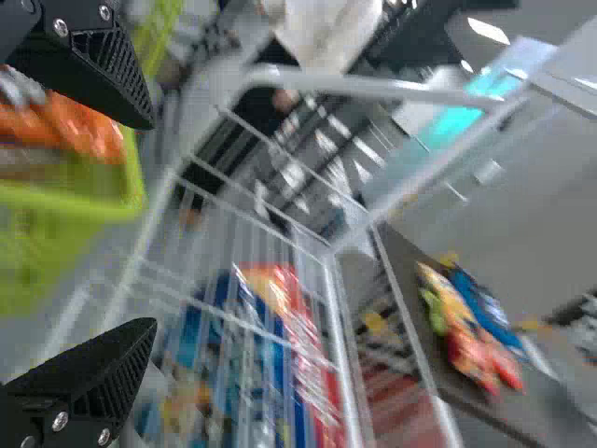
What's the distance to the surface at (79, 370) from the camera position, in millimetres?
113 millimetres or so.
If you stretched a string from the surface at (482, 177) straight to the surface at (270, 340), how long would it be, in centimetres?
Just about 176.1 centimetres.
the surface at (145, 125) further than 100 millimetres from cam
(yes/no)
yes
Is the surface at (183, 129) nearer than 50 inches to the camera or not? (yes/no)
no
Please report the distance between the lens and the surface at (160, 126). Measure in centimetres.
Estimated at 222.1 centimetres.
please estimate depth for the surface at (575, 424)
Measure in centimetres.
About 394.8 centimetres from the camera.
